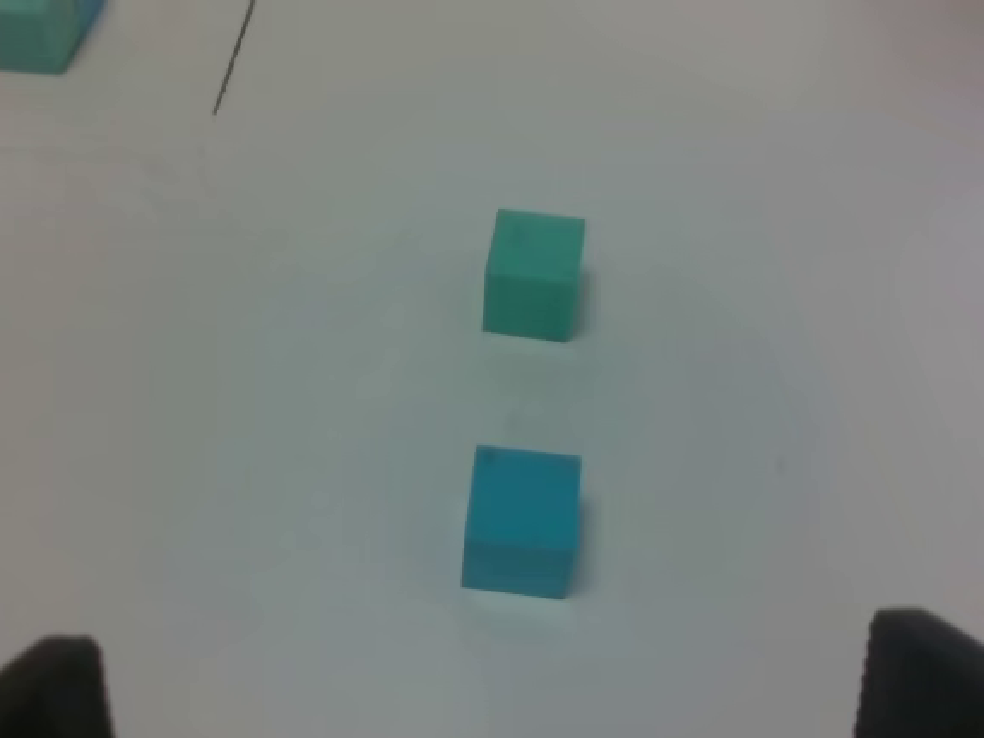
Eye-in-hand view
Q1. In an image editor, if I drag the gripper horizontally until it overlaps the teal-green cube @ 533,269, which direction, left or right, do I drag?
A1. right

Q2. If the picture were mirrored top-to-bottom, would the teal-green cube @ 533,269 then sit nearer the bottom edge than the blue cube @ 522,543?
A2. yes

